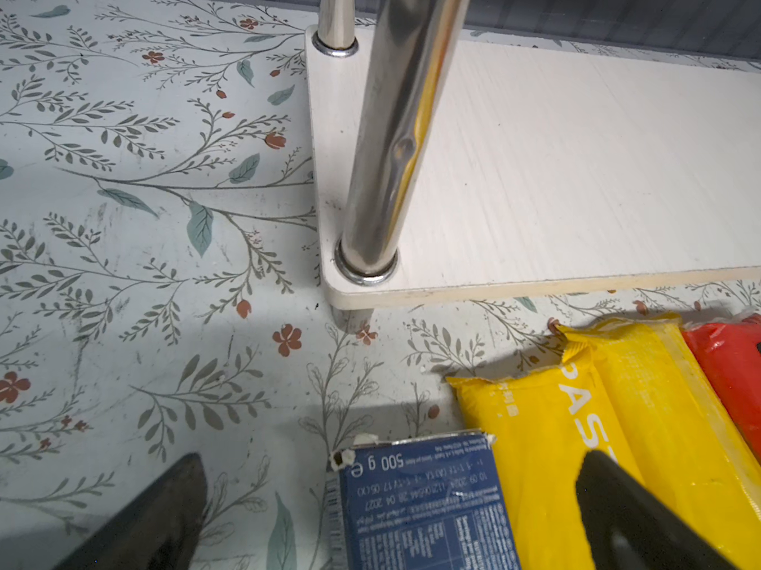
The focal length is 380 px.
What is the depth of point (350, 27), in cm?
24.5
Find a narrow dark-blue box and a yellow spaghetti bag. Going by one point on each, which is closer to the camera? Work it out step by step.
Narrow dark-blue box: pixel (415, 497), depth ≈ 15.9 cm
Yellow spaghetti bag: pixel (547, 412), depth ≈ 19.5 cm
Compare the depths: 15.9 < 19.5
Closer to the camera: narrow dark-blue box
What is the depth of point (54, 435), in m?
0.174
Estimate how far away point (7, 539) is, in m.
0.154
